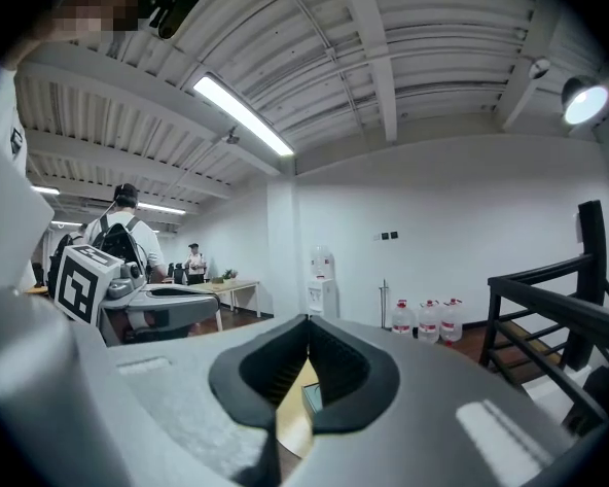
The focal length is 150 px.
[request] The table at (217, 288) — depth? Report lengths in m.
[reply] 2.206
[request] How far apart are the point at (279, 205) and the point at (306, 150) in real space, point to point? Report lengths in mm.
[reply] 979
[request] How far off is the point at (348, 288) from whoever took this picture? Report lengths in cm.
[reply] 196.5
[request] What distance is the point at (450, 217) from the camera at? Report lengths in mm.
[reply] 1370
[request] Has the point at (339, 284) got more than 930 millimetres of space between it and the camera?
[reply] Yes.
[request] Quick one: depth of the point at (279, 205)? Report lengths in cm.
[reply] 234.5
